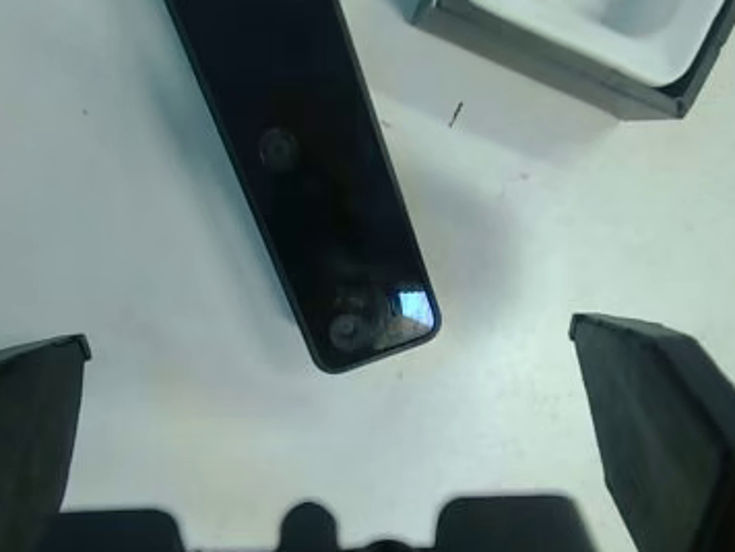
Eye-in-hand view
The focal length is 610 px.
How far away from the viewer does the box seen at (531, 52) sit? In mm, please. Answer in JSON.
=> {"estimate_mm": 115}
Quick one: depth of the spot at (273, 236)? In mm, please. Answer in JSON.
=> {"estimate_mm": 123}
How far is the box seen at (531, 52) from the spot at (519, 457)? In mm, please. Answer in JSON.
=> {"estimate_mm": 91}
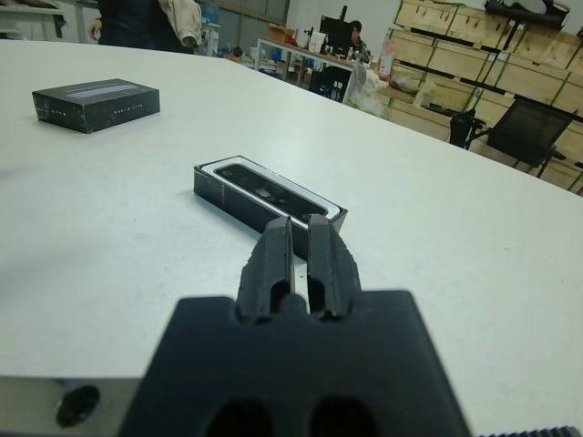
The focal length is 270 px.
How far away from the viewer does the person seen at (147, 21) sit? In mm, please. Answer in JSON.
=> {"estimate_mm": 1691}
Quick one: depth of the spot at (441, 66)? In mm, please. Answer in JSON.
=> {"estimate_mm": 2811}
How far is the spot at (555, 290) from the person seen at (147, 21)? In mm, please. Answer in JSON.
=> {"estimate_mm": 2357}
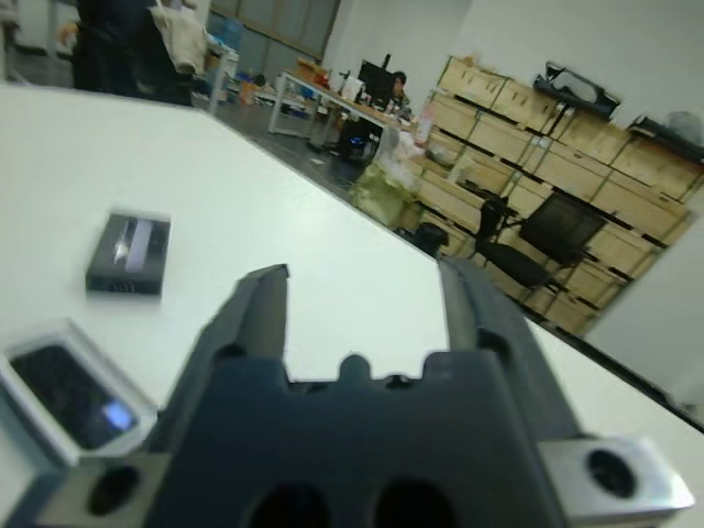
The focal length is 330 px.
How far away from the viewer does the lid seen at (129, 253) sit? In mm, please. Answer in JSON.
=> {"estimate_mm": 295}
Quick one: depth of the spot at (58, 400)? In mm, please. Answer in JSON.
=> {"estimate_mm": 179}
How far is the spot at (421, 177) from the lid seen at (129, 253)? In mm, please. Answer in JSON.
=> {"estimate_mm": 2940}
